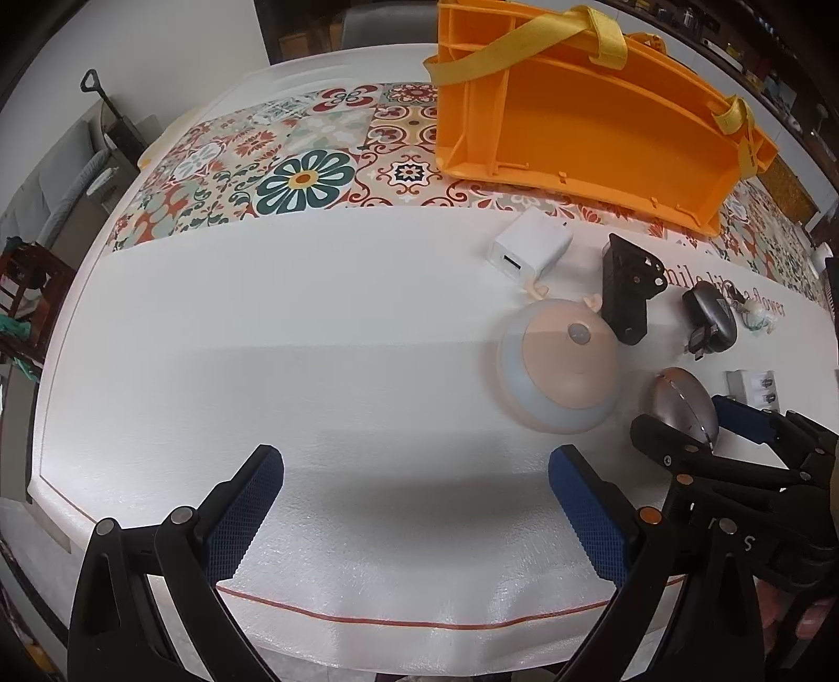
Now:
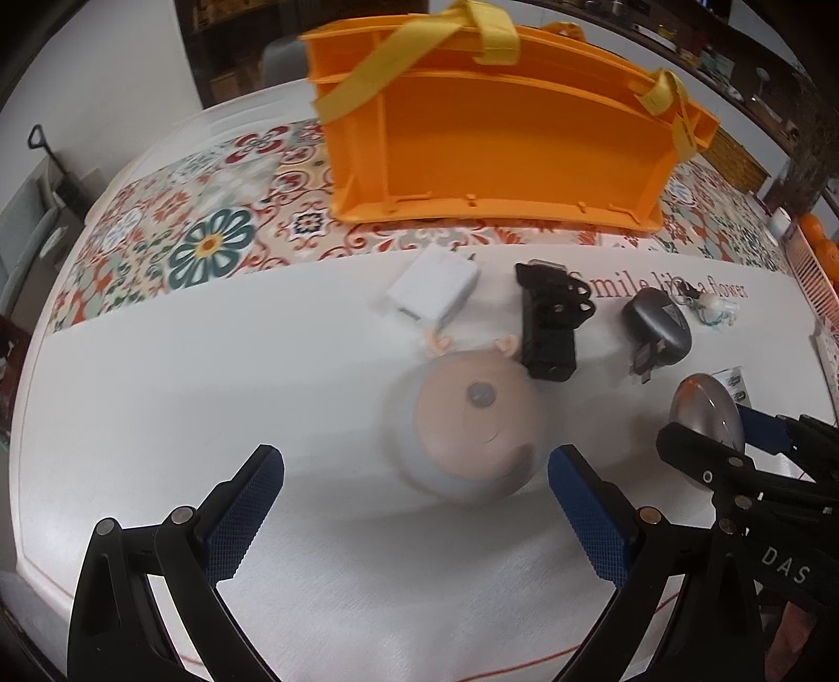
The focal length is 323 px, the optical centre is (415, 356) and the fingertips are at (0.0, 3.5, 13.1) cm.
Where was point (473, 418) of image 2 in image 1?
[572, 352]
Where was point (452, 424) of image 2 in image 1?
[554, 354]
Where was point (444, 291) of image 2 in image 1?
[543, 248]
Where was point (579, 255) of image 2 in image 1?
[649, 243]
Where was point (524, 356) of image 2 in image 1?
[606, 315]
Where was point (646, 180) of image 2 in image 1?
[710, 189]
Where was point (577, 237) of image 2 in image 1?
[647, 228]
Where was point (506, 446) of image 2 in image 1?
[594, 382]
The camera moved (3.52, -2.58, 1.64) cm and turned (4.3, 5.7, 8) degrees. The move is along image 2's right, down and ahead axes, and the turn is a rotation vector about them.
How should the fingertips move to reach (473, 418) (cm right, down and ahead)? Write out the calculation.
In image 1: (572, 352)
Lens distortion: too large to triangulate
Estimated depth ≈ 12.9 cm
Right of the camera = (x − centre x) × depth / focal length = (473 − 415) × 12.9 / 323 = 2.3 cm
Down from the camera = (y − centre y) × depth / focal length = (418 − 356) × 12.9 / 323 = 2.5 cm
Offset = (right, down, depth) − fingertips = (2.3, 2.5, 12.9) − (0.0, 3.5, 13.1) = (2.3, -1.0, -0.2) cm
Is that point where the fingertips would close? maybe
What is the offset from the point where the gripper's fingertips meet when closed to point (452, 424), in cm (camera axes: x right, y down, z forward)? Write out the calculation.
In image 1: (554, 354)
Lens distortion: too large to triangulate
Estimated depth ≈ 12.8 cm
Right of the camera = (x − centre x) × depth / focal length = (452 − 415) × 12.8 / 323 = 1.5 cm
Down from the camera = (y − centre y) × depth / focal length = (424 − 356) × 12.8 / 323 = 2.7 cm
Offset = (right, down, depth) − fingertips = (1.5, 2.7, 12.8) − (0.0, 3.5, 13.1) = (1.5, -0.8, -0.3) cm
Is that point where the fingertips would close? yes
